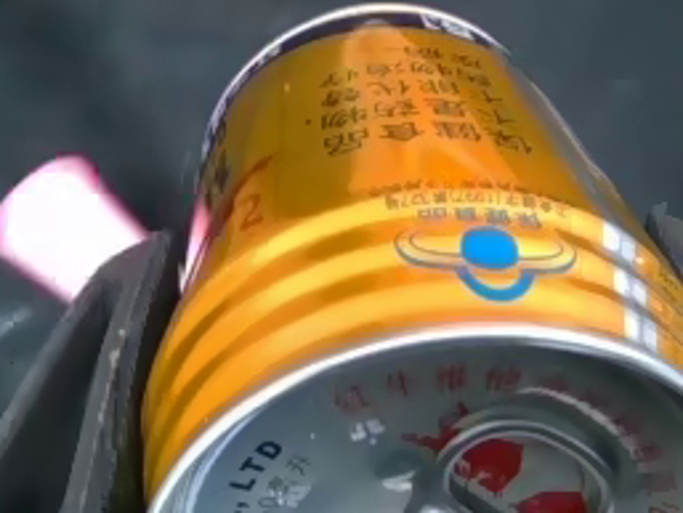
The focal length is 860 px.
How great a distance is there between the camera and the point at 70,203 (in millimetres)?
185

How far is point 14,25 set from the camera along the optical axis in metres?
0.229

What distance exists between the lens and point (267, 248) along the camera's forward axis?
8.8 centimetres

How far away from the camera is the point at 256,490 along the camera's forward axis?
82mm

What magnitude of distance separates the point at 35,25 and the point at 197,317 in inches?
6.73

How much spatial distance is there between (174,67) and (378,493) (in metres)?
0.189

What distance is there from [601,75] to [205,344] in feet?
0.873

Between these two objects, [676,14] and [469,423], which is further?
[676,14]

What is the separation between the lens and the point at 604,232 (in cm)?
8.7

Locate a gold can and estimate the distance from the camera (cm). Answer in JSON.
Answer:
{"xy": [418, 423], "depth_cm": 8.0}

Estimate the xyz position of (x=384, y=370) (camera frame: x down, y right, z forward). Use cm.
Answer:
(1.0, 0.4, 7.7)

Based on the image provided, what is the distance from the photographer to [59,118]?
0.781ft

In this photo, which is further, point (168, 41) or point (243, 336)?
point (168, 41)

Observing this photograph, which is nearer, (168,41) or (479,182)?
(479,182)

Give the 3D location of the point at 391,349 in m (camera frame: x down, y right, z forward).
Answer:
(0.008, 0.004, 0.073)

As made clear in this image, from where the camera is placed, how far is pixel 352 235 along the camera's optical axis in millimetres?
83

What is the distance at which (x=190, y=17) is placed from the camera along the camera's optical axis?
0.814 ft

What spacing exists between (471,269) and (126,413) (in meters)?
0.040
